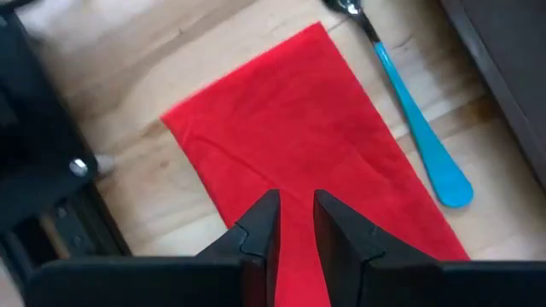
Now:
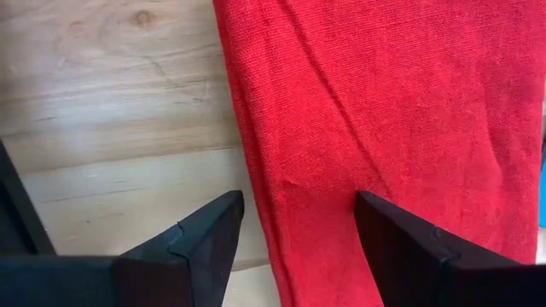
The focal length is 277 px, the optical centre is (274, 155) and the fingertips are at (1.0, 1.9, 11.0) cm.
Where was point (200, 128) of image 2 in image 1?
[199, 205]
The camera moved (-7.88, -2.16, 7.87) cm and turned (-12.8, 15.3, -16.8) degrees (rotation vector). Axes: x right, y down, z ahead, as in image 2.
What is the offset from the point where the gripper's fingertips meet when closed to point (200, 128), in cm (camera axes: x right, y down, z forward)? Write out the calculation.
In image 1: (199, 205)
Lens distortion: small
Without the rotation = (199, 205) rotated by (12.8, -15.3, 16.8) degrees = (109, 107)
Shift in x = 109 - 200 = -91 px
Pixels from centre = 109 - 274 = -165 px
Depth = (focal length · move right - pixels from centre · move ahead) / shift = (277 · (-7.88) - (-165) · 7.87) / (-91) = (-2182.76 - (-1298.55)) / (-91) = -884.21 / (-91) = 9.7 cm
Right of the camera = (x - centre x) · depth / focal length = (200 - 274) · 9.7 / 277 = -2.6 cm
Down from the camera = (y - centre y) · depth / focal length = (128 - 155) · 9.7 / 277 = -0.9 cm
From the fingertips = (right, down, depth) - fingertips = (-2.6, -0.9, 9.7) - (1.0, 1.9, 11.0) = (-3.6, -2.8, -1.3) cm
Between the fingers? no
